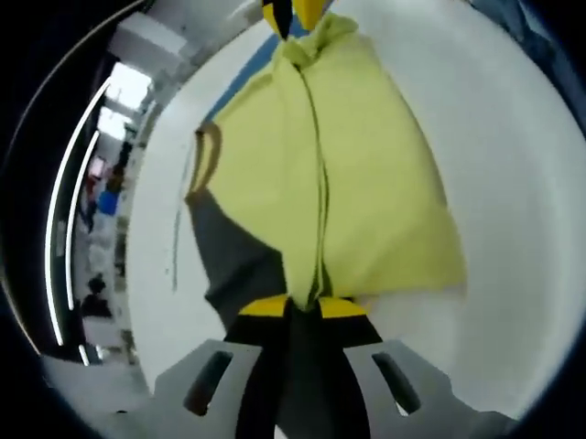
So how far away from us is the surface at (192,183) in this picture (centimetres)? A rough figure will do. Somewhere near 25 centimetres.
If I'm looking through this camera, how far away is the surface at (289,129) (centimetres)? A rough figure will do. The depth is 16 centimetres.
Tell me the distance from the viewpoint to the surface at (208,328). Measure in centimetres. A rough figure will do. Estimated at 18 centimetres.
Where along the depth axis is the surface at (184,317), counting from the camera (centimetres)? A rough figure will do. It's roughly 21 centimetres from the lens.
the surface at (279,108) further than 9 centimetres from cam yep
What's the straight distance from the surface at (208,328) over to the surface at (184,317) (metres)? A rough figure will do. About 0.07 metres.
